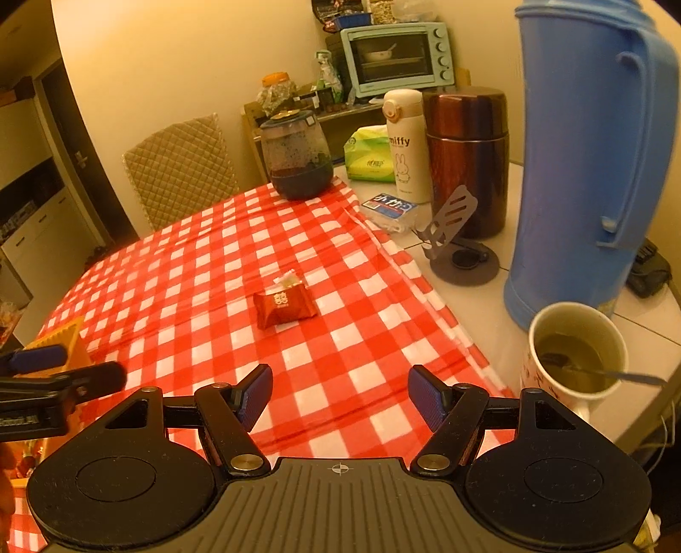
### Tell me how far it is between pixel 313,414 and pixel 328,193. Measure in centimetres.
44 cm

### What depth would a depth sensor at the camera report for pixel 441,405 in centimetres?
10 cm

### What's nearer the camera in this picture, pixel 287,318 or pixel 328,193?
pixel 287,318

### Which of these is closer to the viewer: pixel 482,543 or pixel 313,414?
pixel 482,543

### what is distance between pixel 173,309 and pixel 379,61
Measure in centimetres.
116 cm

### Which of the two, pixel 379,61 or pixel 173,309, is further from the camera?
pixel 379,61

